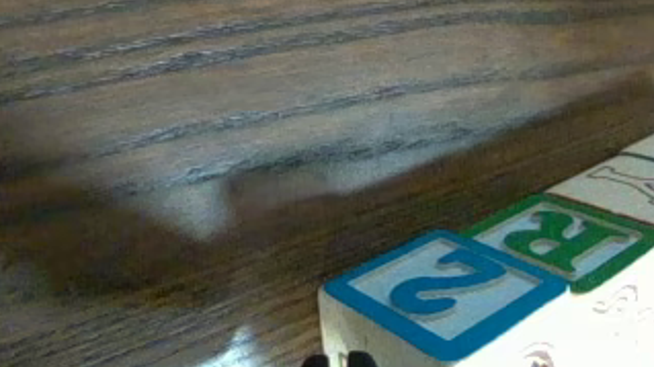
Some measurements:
* **real distance the spot at pixel (72, 222) to the spot at pixel (242, 263):** 2.7 cm
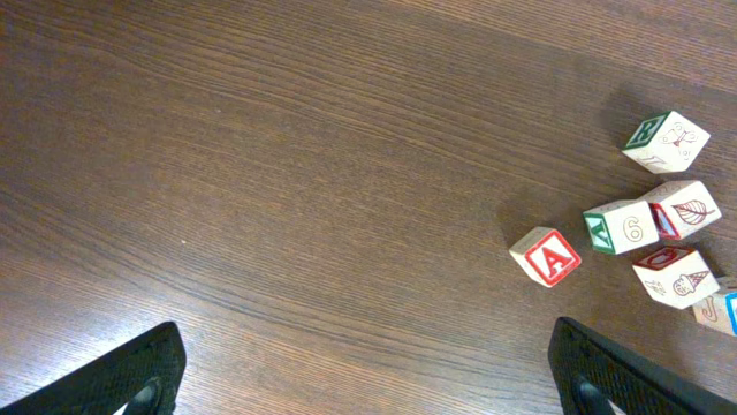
* **real distance the spot at pixel (699, 378) to the spot at pixel (159, 397):** 36.7 cm
